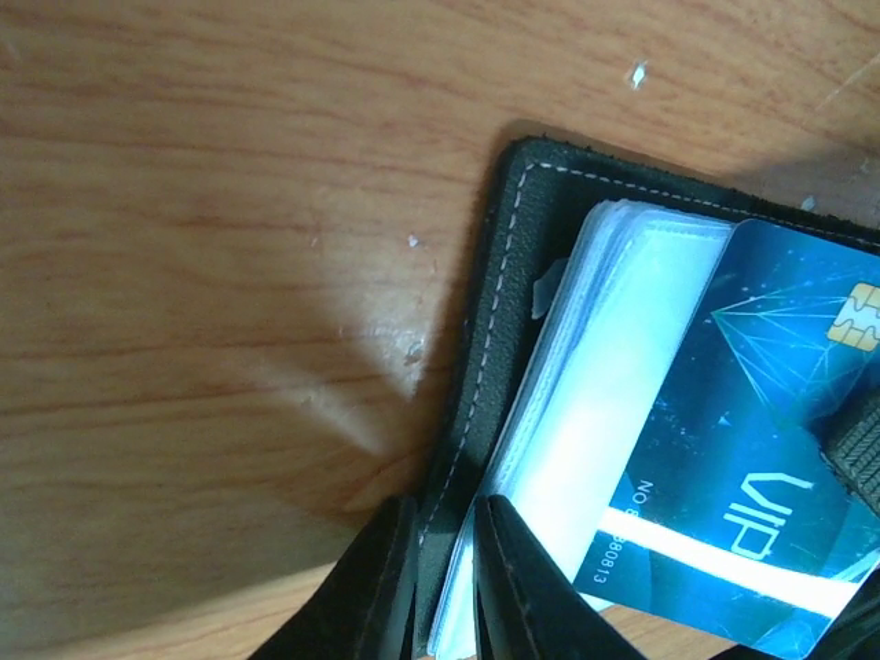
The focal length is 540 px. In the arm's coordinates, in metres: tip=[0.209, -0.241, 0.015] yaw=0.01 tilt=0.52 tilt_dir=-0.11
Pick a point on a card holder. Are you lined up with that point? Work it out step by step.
Card holder: at (547, 184)
Spot straight below the gripper: (443, 528)
Error right in the picture ~ 0.018 m
Error up in the picture ~ 0.057 m
Picture right, in the arm's axes = (cos(yaw), sin(yaw)) = (cos(0.01), sin(0.01)) = (1.000, 0.010)
Picture up, in the arm's axes = (-sin(yaw), cos(yaw)) = (-0.010, 1.000)
Move = error right * picture right + error up * picture up = 0.018 * (1.000, 0.010) + 0.057 * (-0.010, 1.000) = (0.017, 0.057) m
Target = tip + move = (0.209, -0.241) + (0.017, 0.057) = (0.226, -0.184) m
Length of the move = sqrt(0.017**2 + 0.057**2) = 0.059 m
Lined up (within 0.02 m)? 0.059 >= 0.02, so no
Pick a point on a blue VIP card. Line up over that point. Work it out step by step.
Blue VIP card: at (732, 535)
Spot straight below the gripper: (443, 528)
Error right in the picture ~ 0.056 m
Error up in the picture ~ -0.014 m
Picture right, in the arm's axes = (cos(yaw), sin(yaw)) = (cos(0.01), sin(0.01)) = (1.000, 0.010)
Picture up, in the arm's axes = (-sin(yaw), cos(yaw)) = (-0.010, 1.000)
Move = error right * picture right + error up * picture up = 0.056 * (1.000, 0.010) + (-0.014) * (-0.010, 1.000) = (0.056, -0.013) m
Target = tip + move = (0.209, -0.241) + (0.056, -0.013) = (0.265, -0.254) m
Length of the move = sqrt(0.056**2 + (-0.013)**2) = 0.057 m
Already lined up (within 0.02 m)? 0.057 >= 0.02, so no
